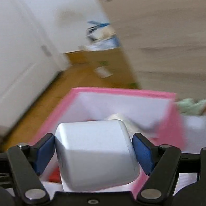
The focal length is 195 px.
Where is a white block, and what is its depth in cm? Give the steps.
Location: (95, 154)
Opposite edges: (58, 161), (132, 146)
Size in the image = sqrt((132 - 58)^2 + (161 - 146)^2) = 76 px
Actual size: about 5.0 cm
Depth = focal length * actual size / size in the image = 195 * 5.0 / 76 = 12.8 cm
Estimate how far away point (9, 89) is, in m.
1.27
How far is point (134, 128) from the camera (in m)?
0.32
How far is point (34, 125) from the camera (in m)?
1.21
